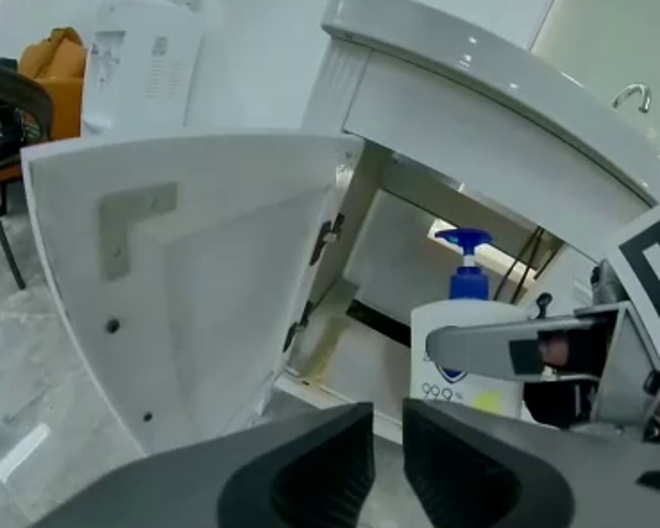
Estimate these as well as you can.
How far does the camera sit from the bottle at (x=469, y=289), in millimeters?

186 millimeters.

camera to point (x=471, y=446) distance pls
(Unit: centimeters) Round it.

6 centimeters.

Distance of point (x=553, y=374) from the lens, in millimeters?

103 millimeters.

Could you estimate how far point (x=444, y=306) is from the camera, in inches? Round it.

7 inches.

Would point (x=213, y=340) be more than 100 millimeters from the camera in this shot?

Yes.

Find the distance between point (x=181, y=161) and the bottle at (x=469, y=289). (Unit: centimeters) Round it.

20 centimeters.

